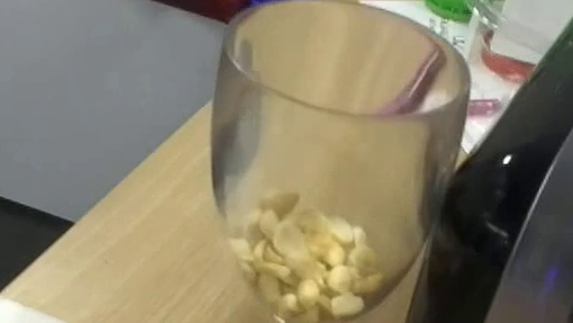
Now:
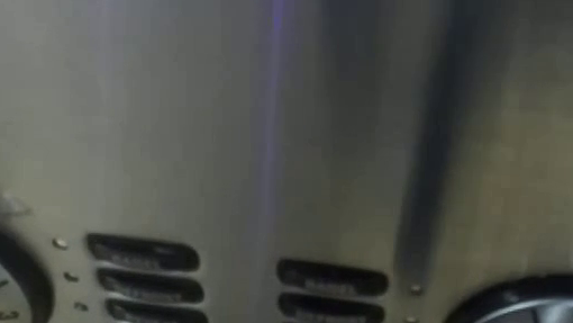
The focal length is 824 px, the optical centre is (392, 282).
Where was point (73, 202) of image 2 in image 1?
out of view
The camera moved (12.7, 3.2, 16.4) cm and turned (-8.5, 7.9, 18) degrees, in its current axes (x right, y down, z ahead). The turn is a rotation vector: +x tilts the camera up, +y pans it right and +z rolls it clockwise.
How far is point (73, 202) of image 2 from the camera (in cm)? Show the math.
Same point in image 1: out of view, so can't triangulate
Estimated depth ~ 16.2 cm
